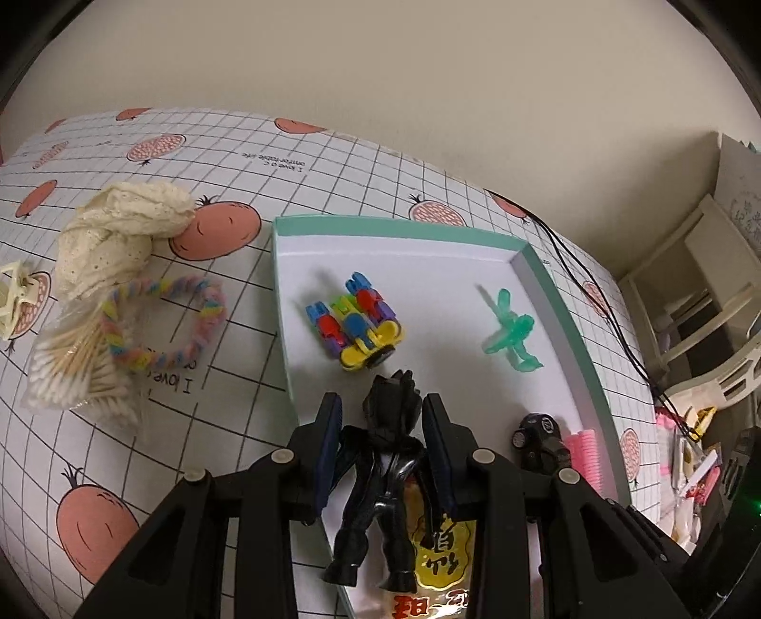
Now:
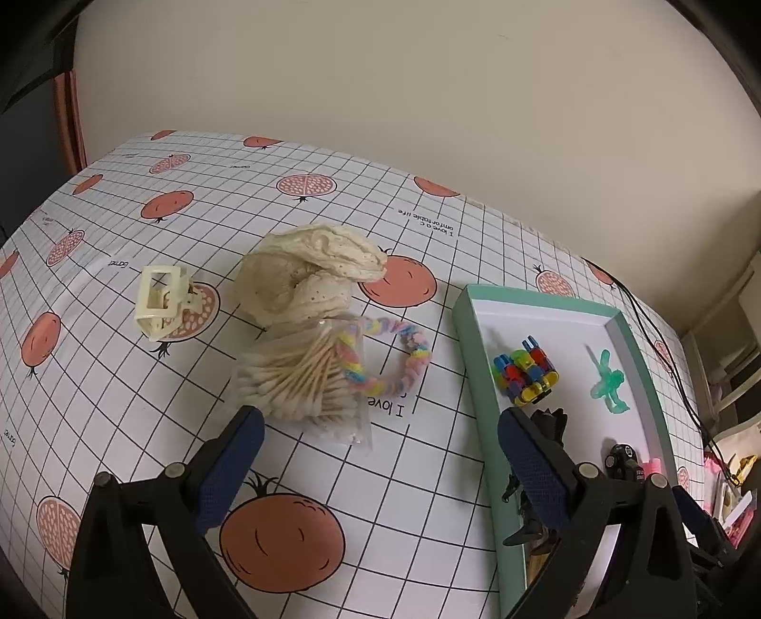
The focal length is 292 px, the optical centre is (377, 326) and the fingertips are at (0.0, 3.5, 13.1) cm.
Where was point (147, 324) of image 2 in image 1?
[1, 324]
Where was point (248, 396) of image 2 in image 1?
[34, 383]
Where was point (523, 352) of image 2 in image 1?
[345, 296]
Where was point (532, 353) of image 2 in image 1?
[358, 296]
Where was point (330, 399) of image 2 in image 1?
[99, 377]
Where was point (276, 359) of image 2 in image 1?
[56, 340]
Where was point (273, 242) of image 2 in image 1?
[80, 214]
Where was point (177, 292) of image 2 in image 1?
[14, 287]
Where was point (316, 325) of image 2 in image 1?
[93, 295]
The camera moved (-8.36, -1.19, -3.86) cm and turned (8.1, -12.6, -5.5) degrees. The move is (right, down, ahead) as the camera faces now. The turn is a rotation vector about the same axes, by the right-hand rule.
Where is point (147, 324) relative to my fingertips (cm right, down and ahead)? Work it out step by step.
Match in image 1: (1, 324)
Lens distortion: too large to triangulate
Estimated depth ≈ 14.9 cm
Right of the camera ≈ -15.4 cm
Down from the camera ≈ -0.1 cm
From the fingertips = (right, down, depth) − fingertips = (-15.4, -0.1, 14.9) − (0.0, 3.5, 13.1) = (-15.4, -3.6, 1.8) cm
Would the fingertips close on that exact spot? no
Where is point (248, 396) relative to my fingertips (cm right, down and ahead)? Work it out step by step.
Match in image 1: (34, 383)
Lens distortion: too large to triangulate
Estimated depth ≈ 12.4 cm
Right of the camera ≈ -6.1 cm
Down from the camera ≈ 3.3 cm
From the fingertips = (right, down, depth) − fingertips = (-6.1, 3.3, 12.4) − (0.0, 3.5, 13.1) = (-6.1, -0.2, -0.7) cm
Would the fingertips close on that exact spot? no
